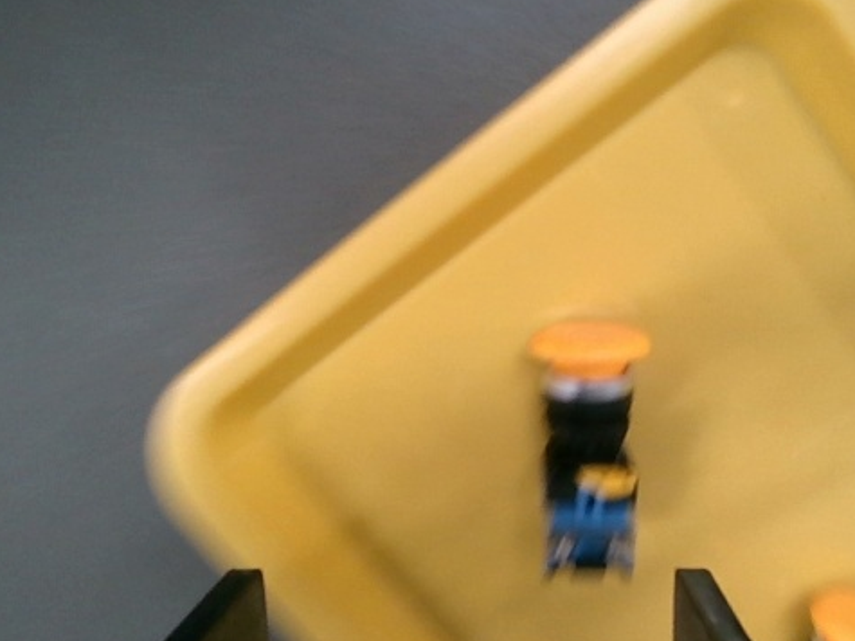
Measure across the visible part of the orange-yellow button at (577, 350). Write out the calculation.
Actual span ≈ 3.8 cm
Edges: (530, 350), (648, 350)
Apparent span = 648 - 530 = 118 px
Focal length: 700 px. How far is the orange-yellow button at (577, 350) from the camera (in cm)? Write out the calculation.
Distance = focal length × actual span / apparent span = 700 × 3.8 / 118 = 22.5 cm
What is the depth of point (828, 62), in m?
0.205
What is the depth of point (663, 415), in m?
0.247
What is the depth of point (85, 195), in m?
0.239
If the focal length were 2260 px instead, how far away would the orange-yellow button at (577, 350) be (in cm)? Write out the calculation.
Distance = focal length × actual span / apparent span = 2260 × 3.8 / 118 = 72.8 cm
